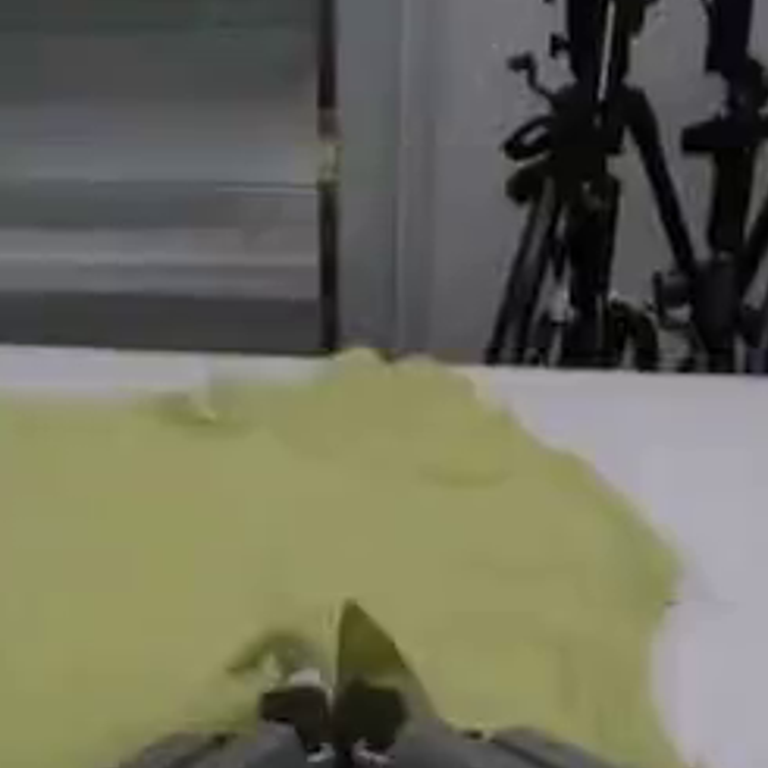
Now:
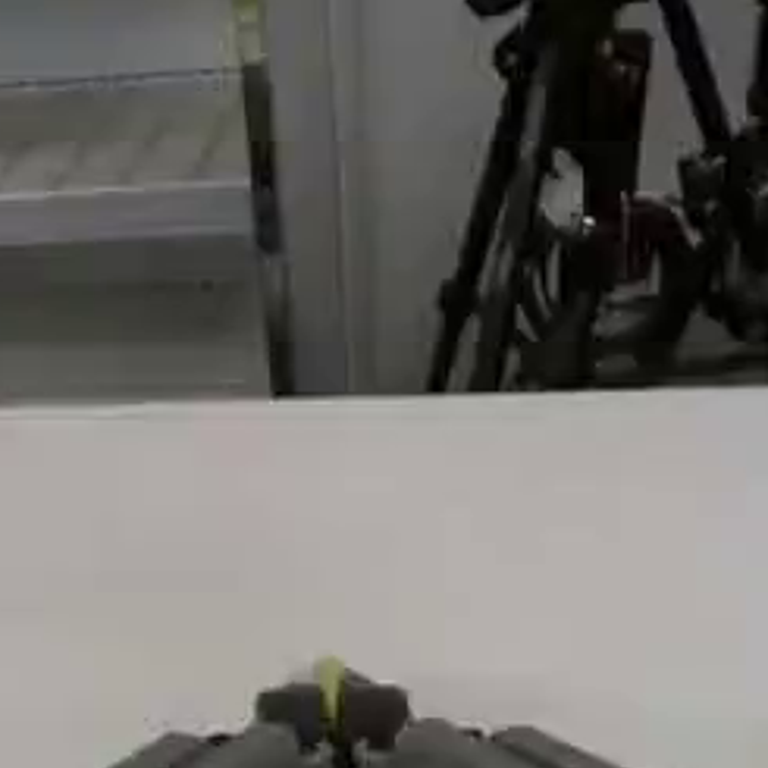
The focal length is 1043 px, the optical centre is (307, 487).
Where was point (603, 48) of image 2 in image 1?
[584, 186]
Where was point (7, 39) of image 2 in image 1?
[148, 148]
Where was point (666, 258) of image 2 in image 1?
[637, 343]
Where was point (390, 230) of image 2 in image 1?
[437, 323]
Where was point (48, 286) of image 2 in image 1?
[155, 342]
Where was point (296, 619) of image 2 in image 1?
[293, 441]
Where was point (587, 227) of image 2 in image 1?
[571, 318]
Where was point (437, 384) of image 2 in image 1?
hidden
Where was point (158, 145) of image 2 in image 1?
[254, 234]
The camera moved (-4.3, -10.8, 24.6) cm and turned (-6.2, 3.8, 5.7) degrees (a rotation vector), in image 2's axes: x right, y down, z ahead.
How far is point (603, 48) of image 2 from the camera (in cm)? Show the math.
Match in image 1: (584, 186)
Lens distortion: small
Without the rotation = (584, 186) rotated by (6.2, -3.8, -5.7) degrees = (483, 41)
Parallax in x = 483 - 603 = -120 px
Pixels from centre = 483 - 307 = 176 px
Depth = (focal length * move right - pixels from centre * move ahead) / parallax = (1043 * (-4.3) - 176 * 24.6) / (-120) = (-4484.9 - 4329.6) / (-120) = -8814.5 / (-120) = 73.5 cm
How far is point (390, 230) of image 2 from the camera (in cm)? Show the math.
Match in image 1: (437, 323)
Lens distortion: small
Without the rotation = (437, 323) rotated by (6.2, -3.8, -5.7) degrees = (347, 197)
Parallax in x = 347 - 390 = -43 px
Pixels from centre = 347 - 307 = 40 px
Depth = (focal length * move right - pixels from centre * move ahead) / parallax = (1043 * (-4.3) - 40 * 24.6) / (-43) = (-4484.9 - 984) / (-43) = -5468.9 / (-43) = 127.2 cm
